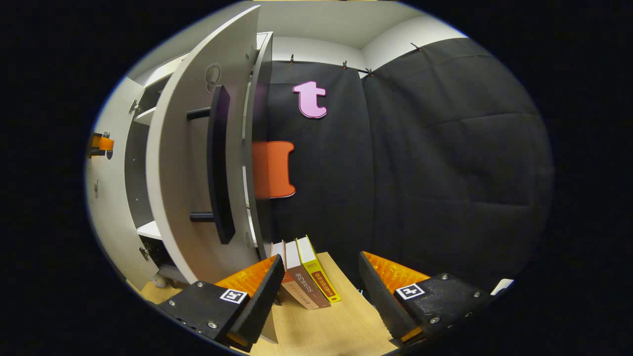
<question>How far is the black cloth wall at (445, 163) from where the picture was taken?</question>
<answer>Looks like 45.6 cm.</answer>
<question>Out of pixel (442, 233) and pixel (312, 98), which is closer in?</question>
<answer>It looks like pixel (442, 233) is nearer.</answer>
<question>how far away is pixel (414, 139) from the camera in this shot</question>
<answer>Close to 57.0 cm.</answer>
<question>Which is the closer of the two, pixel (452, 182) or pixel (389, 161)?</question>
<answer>Pixel (452, 182), by the look of it.</answer>
